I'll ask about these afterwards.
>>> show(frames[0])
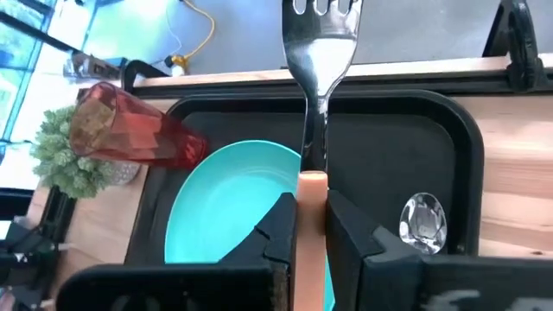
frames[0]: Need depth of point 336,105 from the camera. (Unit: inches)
13.6

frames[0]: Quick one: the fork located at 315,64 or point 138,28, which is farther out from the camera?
point 138,28

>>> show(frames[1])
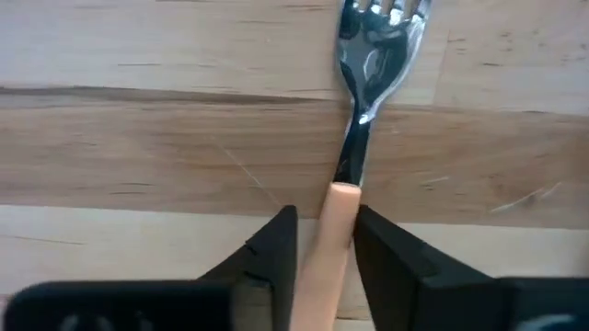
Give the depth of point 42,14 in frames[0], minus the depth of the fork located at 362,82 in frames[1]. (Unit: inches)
113.8

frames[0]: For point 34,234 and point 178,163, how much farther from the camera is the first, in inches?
6.0

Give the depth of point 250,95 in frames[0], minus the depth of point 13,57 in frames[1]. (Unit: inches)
12.3

